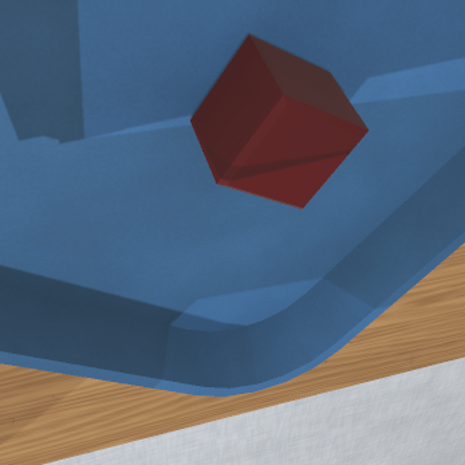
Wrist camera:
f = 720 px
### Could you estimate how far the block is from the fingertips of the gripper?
Approximately 7.1 centimeters

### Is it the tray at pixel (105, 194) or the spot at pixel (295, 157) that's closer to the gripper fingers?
The spot at pixel (295, 157)

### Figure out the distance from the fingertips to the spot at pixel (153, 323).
Approximately 13.3 centimeters

